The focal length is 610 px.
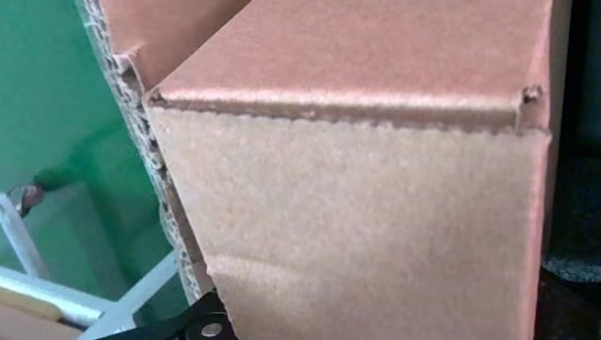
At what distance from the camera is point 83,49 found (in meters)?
1.45

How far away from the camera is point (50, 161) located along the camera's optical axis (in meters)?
1.80

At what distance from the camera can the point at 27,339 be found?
119.9 centimetres

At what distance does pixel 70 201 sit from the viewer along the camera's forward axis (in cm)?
187.9

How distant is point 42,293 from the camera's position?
1260mm

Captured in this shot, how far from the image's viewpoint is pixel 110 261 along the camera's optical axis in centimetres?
197.8

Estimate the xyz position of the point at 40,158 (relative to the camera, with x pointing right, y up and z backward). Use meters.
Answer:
(-0.736, 0.026, -1.820)

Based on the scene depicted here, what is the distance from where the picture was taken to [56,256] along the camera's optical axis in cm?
214.6

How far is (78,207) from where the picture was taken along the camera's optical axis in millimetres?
1878

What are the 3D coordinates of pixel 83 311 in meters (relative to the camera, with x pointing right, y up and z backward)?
(-0.422, -0.280, -1.210)

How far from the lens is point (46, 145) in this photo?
1757 millimetres
